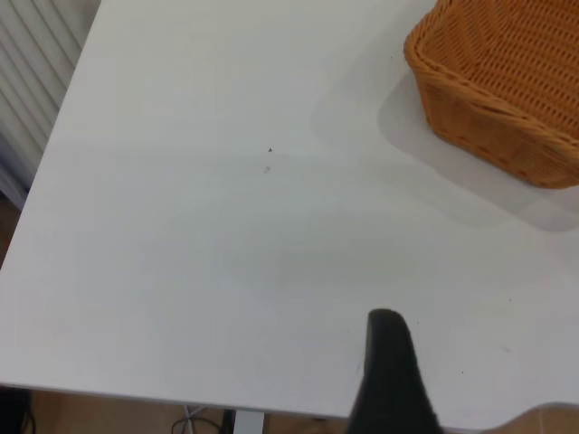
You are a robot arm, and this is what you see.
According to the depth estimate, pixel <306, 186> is 49.6cm from the camera.
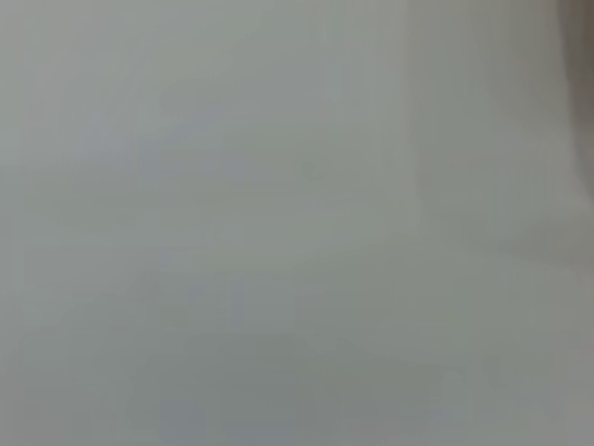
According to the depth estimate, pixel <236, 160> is 50.2cm from the camera.
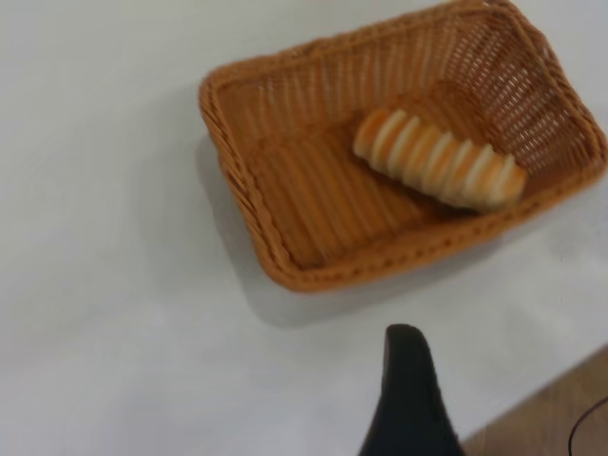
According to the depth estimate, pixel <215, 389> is 44.5cm from the camera.
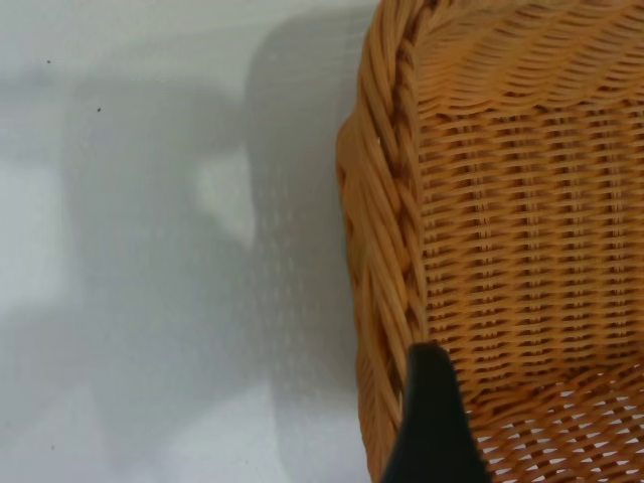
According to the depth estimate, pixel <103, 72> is 22.1cm from the camera.
